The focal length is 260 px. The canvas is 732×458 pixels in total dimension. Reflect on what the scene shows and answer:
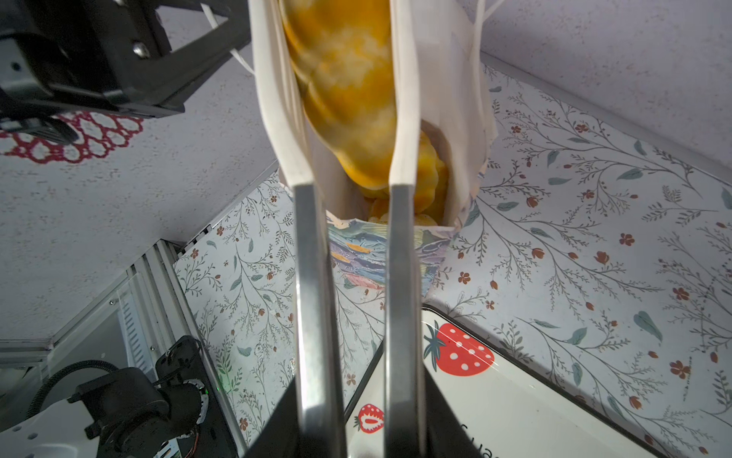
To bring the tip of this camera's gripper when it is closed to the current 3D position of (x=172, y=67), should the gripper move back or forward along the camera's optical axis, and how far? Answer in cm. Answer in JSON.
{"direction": "forward", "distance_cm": 4.5}

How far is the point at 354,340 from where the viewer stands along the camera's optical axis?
0.377 meters

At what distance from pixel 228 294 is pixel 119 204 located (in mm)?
243

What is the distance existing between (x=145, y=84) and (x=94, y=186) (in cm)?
42.5

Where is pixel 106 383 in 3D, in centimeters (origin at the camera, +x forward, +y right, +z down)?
(28.9, -29.1, 17.0)

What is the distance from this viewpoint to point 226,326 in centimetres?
43.5

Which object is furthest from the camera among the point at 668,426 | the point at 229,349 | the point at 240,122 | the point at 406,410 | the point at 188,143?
the point at 240,122

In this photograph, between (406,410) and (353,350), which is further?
(353,350)

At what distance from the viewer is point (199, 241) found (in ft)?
1.687

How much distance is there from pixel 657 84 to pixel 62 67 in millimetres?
619

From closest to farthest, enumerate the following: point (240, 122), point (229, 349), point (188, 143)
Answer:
point (229, 349) < point (188, 143) < point (240, 122)

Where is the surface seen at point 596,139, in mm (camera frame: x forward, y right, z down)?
(396, 362, -120)

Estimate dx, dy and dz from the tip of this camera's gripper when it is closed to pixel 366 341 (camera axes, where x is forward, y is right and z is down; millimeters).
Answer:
(279, 5, 111)

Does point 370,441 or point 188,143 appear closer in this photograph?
point 370,441

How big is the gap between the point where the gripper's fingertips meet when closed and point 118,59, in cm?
17.8

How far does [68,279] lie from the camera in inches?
18.68

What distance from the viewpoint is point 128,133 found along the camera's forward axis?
399mm

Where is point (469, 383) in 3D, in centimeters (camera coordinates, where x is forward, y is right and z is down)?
(32.2, 13.3, 18.9)

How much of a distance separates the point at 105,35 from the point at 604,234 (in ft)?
1.692

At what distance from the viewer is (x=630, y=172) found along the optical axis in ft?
1.206

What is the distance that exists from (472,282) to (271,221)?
36.3 centimetres

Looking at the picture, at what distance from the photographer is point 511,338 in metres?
0.331

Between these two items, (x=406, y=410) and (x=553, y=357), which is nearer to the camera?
(x=406, y=410)

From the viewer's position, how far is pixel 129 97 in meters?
0.133

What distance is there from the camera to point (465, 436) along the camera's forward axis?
0.199 ft

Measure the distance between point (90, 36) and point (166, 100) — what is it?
3.7 cm

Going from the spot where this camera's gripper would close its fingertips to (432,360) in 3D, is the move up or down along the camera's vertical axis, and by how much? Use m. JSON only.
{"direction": "down", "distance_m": 0.121}
